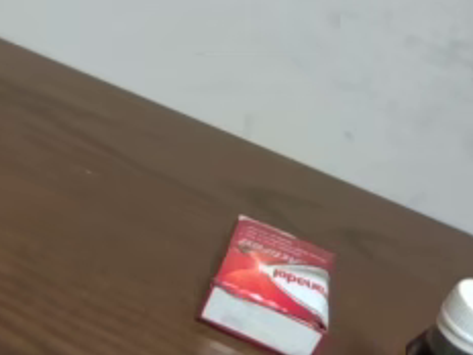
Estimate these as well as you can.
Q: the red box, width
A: 6.4 cm
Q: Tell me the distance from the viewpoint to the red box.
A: 36.6 cm
